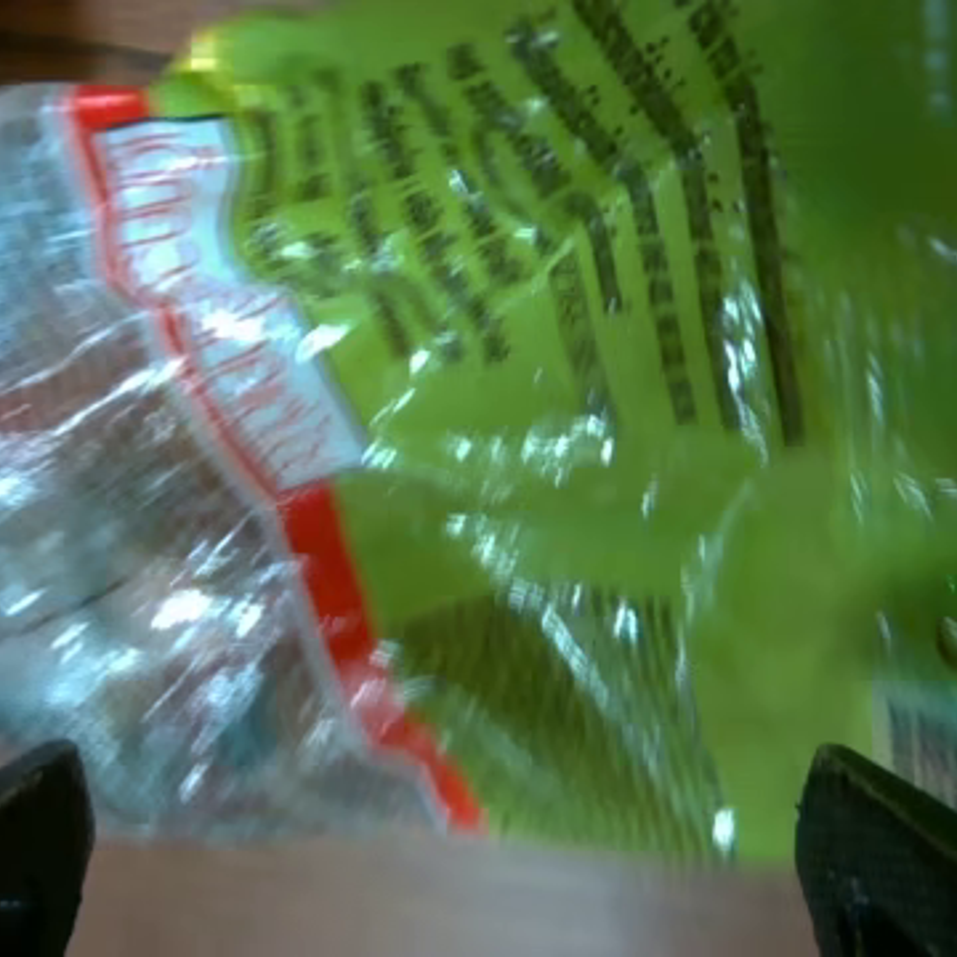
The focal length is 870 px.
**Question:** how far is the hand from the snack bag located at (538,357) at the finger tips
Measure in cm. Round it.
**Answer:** 6

